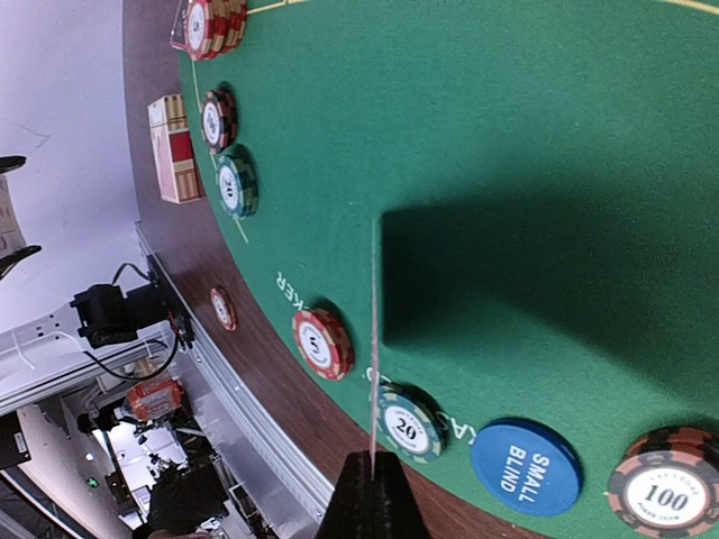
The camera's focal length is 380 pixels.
How much distance separates the camera from the spot at pixel (403, 451) (cm)? Digits only.
Answer: 17.2
How much distance separates the camera from the spot at pixel (598, 430) (cm)? Digits only.
Answer: 9.8
How much distance separates the camera from the spot at pixel (242, 425) (cm)? Digits only.
Answer: 44.0
